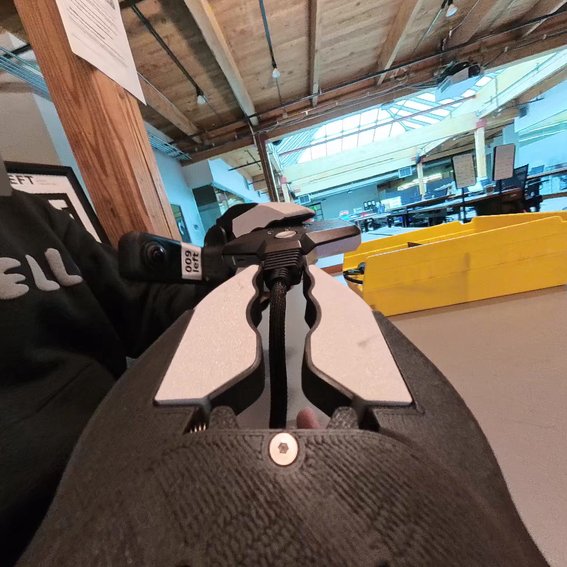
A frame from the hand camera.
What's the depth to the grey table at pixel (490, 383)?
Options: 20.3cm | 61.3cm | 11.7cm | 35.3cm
20.3cm
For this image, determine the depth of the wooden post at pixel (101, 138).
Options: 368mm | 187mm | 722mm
722mm
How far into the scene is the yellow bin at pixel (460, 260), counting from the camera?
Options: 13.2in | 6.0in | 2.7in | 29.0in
13.2in
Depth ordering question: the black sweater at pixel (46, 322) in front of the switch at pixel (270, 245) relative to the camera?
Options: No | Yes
No
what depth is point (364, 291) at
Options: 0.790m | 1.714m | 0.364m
0.364m
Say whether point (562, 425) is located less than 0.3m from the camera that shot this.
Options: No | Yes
Yes
